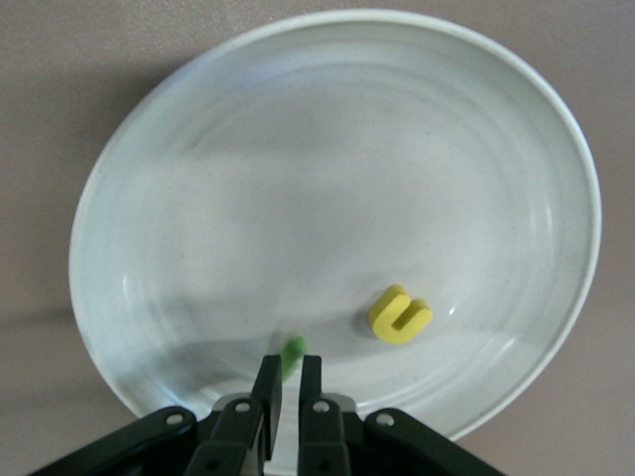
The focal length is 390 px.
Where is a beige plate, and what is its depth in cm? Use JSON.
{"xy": [327, 178], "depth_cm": 14.6}
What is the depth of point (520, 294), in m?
0.172
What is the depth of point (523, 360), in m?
0.176
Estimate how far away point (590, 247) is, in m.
0.149
